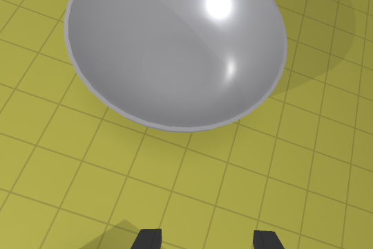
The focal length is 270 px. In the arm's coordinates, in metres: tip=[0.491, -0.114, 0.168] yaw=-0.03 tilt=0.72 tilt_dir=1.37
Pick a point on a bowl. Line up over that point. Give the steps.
Bowl: pixel (177, 58)
Going straight down, the gripper lands at: (180, 224)
Gap right in the image ~ -0.011 m
Gap up in the image ~ 0.160 m
Image right, in the arm's axes = (cos(yaw), sin(yaw)) = (cos(-0.03), sin(-0.03)) = (1.000, -0.030)
Image up, in the arm's axes = (-sin(yaw), cos(yaw)) = (0.030, 1.000)
Move = gap right * image right + gap up * image up = -0.011 * (1.000, -0.030) + 0.160 * (0.030, 1.000) = (-0.006, 0.160) m
Target = tip + move = (0.491, -0.114) + (-0.006, 0.160) = (0.485, 0.046) m
Distance to move = sqrt((-0.006)**2 + 0.160**2) = 0.160 m
Lined up already (within 0.02 m)? 0.160 >= 0.02, so no
